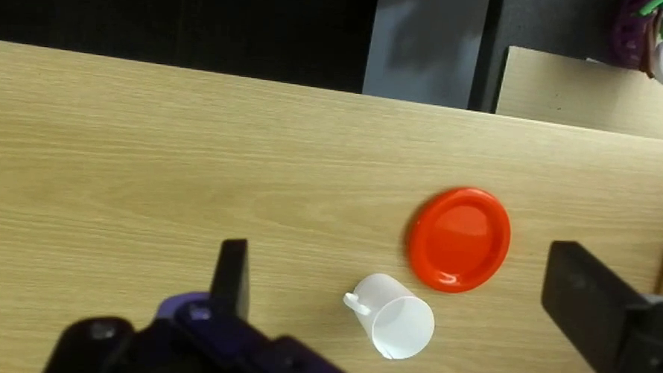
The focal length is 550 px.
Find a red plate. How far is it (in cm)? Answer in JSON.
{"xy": [459, 238], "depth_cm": 67.7}
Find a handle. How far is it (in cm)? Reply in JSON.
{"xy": [349, 298], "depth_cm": 62.2}
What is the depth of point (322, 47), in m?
1.331
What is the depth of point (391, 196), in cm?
65.1
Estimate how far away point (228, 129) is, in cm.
59.8
